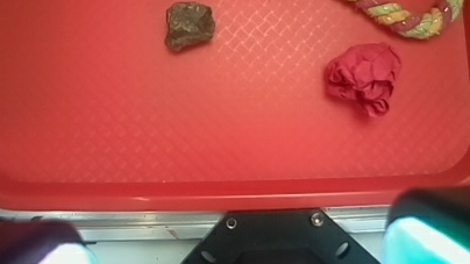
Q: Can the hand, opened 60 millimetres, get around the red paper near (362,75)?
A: Yes.
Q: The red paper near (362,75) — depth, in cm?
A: Approximately 24.8 centimetres.
